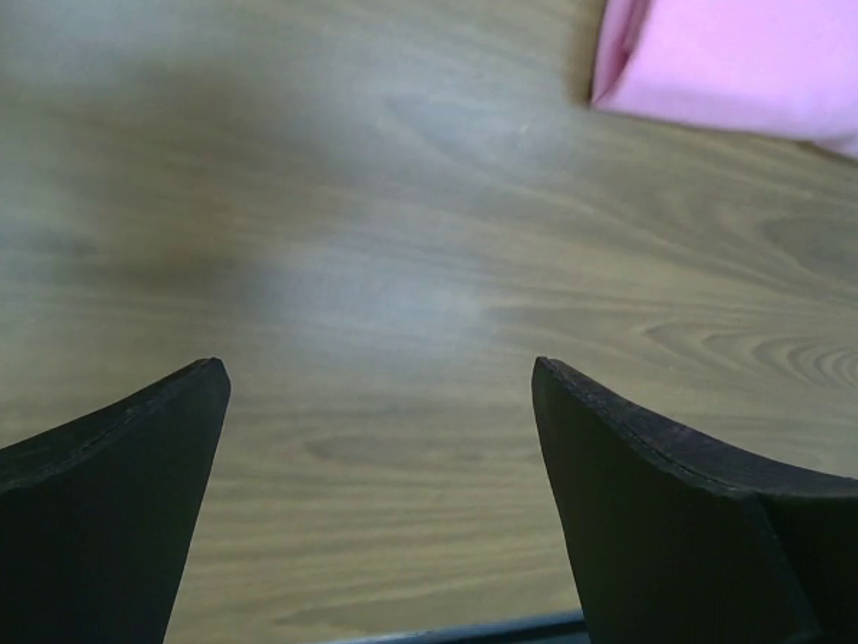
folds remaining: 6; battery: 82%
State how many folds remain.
There are 6 folds remaining.
If you want to line up with the point near (743, 42), is it a left or a right move?
right
How far does the hand have to reach forward to get level with the point near (743, 42)? (in centimetres) Leave out the unit.
13.6
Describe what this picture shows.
Two dark gripper fingers reach over a brownish wood-grain surface, with a folded pink cloth-like item partly visible at the top right.
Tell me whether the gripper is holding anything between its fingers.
No, there is nothing between the gripper's fingers.
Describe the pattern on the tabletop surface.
The surface has a wood-grain pattern with wavy streaks and curved lines.
